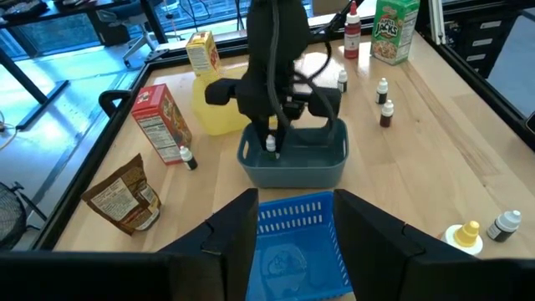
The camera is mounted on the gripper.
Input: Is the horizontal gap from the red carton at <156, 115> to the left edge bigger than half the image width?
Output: no
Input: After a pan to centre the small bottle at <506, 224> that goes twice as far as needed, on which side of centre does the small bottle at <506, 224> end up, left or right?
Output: left
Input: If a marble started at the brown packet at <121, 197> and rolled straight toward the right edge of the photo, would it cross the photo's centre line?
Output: yes
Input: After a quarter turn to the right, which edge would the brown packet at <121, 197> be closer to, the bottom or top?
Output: top
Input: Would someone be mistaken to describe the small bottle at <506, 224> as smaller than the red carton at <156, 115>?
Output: no
